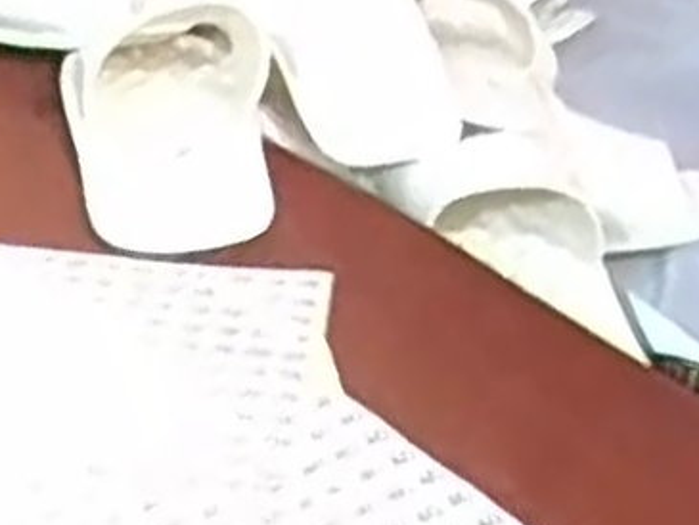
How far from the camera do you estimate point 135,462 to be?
48.0 centimetres

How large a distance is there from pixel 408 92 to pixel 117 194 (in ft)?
0.614

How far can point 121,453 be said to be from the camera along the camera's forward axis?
48.4cm

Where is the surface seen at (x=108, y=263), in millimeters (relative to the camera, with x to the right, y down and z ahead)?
(-102, 0, 599)

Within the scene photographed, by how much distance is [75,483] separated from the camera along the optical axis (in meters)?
0.464

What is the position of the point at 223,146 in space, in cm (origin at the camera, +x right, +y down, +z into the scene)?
(-6.2, -5.6, 70.1)

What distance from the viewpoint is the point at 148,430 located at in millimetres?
499

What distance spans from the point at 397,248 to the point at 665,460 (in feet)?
0.582

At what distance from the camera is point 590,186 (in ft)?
2.850

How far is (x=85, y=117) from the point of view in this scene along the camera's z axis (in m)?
0.714

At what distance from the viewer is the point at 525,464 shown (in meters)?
0.502

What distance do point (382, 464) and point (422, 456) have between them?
0.046ft

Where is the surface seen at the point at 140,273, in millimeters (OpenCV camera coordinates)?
(-88, 4, 594)

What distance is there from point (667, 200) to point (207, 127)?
30.1 cm

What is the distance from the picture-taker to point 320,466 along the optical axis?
487 mm

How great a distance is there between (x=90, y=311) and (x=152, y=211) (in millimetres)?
86

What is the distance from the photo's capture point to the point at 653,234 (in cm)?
86.8

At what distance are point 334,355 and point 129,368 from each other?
0.080m
